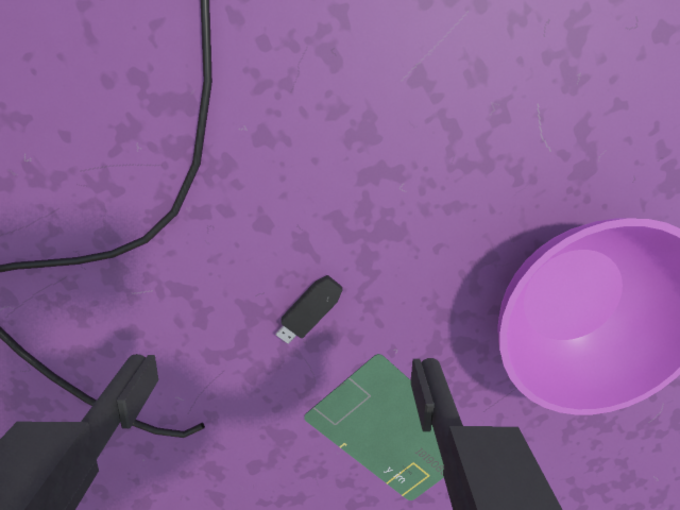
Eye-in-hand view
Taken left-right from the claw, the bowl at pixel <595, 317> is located 14.0cm to the right.
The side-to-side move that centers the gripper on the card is 3.9cm to the right.
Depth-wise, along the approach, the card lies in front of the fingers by 6.8cm.
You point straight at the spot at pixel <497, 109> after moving 8.2cm to the right and 7.3cm up.
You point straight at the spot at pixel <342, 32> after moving 1.9cm to the right and 10.1cm up.
